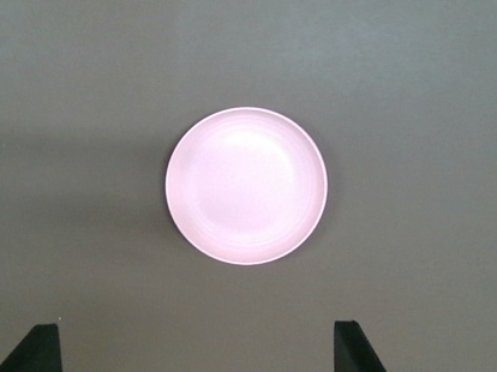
Lateral shift needed to align the end effector with the pink plate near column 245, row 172? Reply in plain English. Answer: My estimate is 3.6 centimetres right.
how far till the fingertips are even with the pink plate
Reply in plain English. Answer: That'd be 41.7 centimetres.
